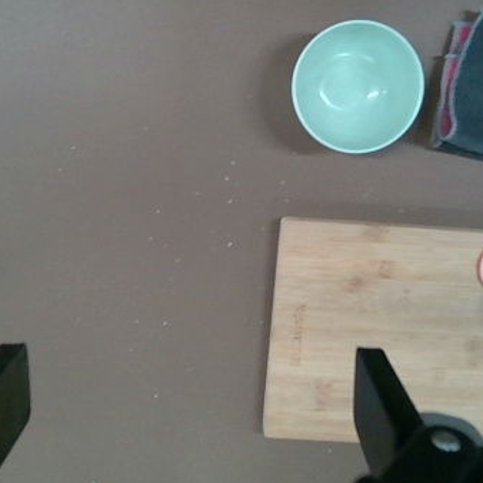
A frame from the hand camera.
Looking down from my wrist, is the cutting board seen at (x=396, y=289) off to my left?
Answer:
no
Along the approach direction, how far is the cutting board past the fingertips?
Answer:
around 38.6 cm
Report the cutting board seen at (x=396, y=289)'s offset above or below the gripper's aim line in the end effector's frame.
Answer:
11.8 cm down
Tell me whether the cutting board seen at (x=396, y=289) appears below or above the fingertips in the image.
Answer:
above
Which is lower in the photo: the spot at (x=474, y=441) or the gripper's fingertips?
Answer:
the spot at (x=474, y=441)
